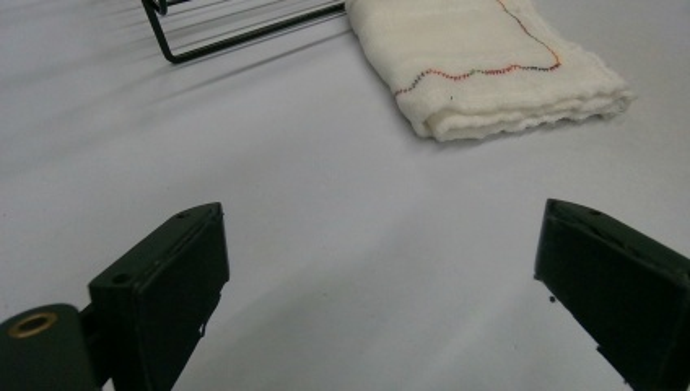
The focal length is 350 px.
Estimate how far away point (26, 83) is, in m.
0.181
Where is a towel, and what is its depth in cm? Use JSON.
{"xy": [485, 75], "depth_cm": 18.9}
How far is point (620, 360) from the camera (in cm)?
6.9
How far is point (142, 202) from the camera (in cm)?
14.6
